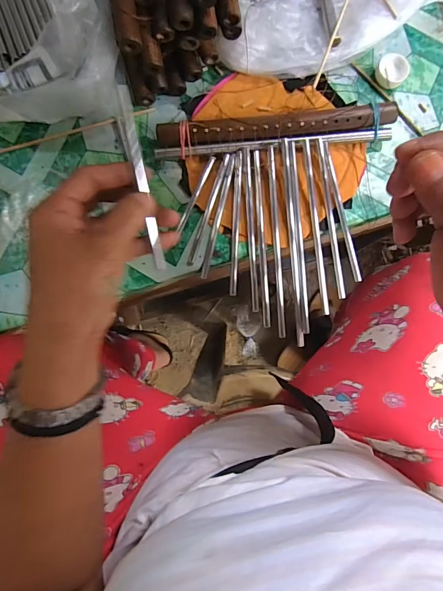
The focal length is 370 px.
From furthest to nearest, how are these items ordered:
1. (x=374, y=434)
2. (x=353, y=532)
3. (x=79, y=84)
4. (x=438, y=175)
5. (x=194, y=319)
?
(x=194, y=319) → (x=374, y=434) → (x=79, y=84) → (x=353, y=532) → (x=438, y=175)

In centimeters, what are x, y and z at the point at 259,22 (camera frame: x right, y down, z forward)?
(3.6, -25.6, 33.6)

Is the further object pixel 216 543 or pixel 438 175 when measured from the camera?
pixel 216 543

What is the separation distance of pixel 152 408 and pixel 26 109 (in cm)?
35.4

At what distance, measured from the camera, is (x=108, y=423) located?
1.433 feet

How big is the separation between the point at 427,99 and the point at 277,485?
39.7 cm

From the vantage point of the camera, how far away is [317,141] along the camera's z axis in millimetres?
349

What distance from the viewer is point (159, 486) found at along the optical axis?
39.2 centimetres

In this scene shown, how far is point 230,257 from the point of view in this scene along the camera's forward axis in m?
0.368

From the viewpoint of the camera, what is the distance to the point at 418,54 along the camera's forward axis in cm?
37.2

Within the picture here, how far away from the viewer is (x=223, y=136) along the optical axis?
0.352m

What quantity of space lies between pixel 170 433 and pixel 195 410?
0.057 metres

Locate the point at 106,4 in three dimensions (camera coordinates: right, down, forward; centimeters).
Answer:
(-9.4, -24.0, 29.9)

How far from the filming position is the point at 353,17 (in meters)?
0.355

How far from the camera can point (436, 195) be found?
16.4 cm

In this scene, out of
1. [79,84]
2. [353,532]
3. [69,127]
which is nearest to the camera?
[353,532]

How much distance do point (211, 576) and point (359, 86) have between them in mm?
433

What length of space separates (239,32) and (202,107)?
0.075 m

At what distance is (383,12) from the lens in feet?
1.156

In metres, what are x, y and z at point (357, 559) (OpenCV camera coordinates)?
(0.078, 0.151, 0.218)

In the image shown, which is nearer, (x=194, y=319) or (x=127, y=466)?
(x=127, y=466)

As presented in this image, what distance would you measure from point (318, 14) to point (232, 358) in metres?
0.732

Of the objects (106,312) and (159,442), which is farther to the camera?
(159,442)
